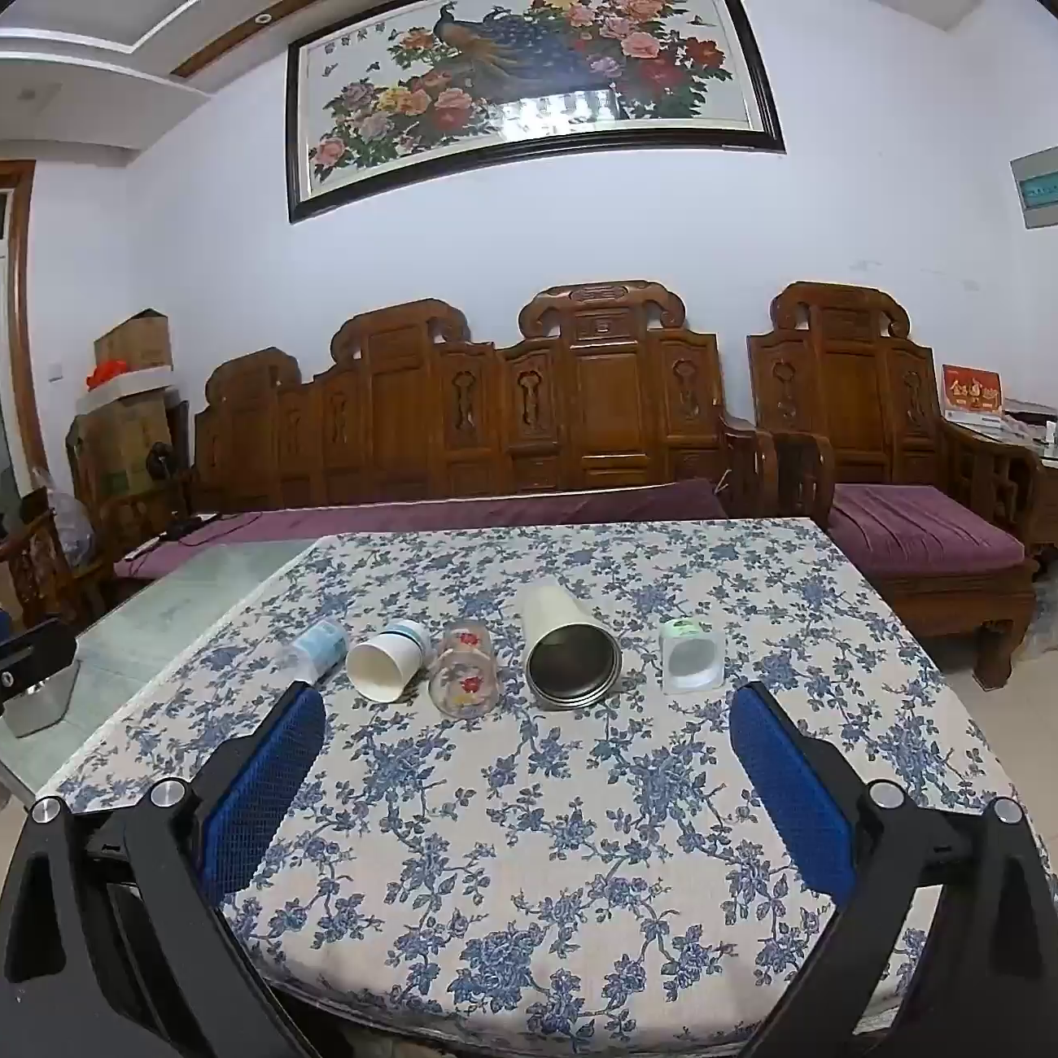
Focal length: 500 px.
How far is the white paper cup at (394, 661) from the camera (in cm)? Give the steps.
Real size ≈ 6.2 cm
Edge pixels: (363, 640), (413, 675)
Size in pixels = √((413 - 363)² + (675 - 640)²) = 61 px
Distance = focal length × real size / size in pixels = 500 × 6.2 / 61 = 50.8 cm
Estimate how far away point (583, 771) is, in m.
0.387
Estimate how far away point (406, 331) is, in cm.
157.3
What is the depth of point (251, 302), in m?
1.663
